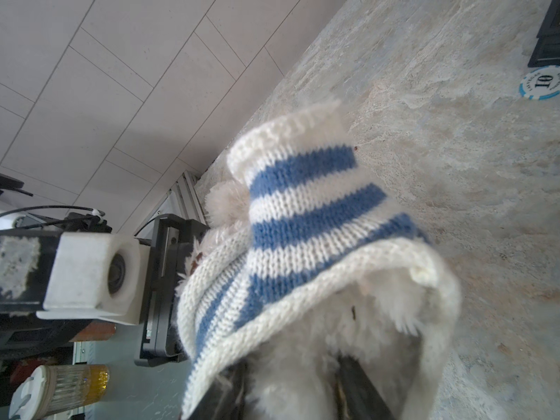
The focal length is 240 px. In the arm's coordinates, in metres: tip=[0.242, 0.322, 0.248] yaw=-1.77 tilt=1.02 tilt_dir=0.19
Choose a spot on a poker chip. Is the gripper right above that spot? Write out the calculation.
Poker chip: at (545, 81)
Spot straight below the gripper: (387, 349)
Error right in the picture ≈ 0.218 m
Error up in the picture ≈ 0.256 m
Picture right, in the arm's axes = (cos(yaw), sin(yaw)) = (cos(-1.77), sin(-1.77)) = (-0.198, -0.980)
Picture up, in the arm's axes = (-sin(yaw), cos(yaw)) = (0.980, -0.198)
Move = error right * picture right + error up * picture up = 0.218 * (-0.198, -0.980) + 0.256 * (0.980, -0.198) = (0.208, -0.264) m
Goal = tip + move = (0.242, 0.322) + (0.208, -0.264) = (0.450, 0.058) m
Length of the move = sqrt(0.208^2 + (-0.264)^2) = 0.336 m
Lined up (within 0.02 m)? 0.336 >= 0.02, so no
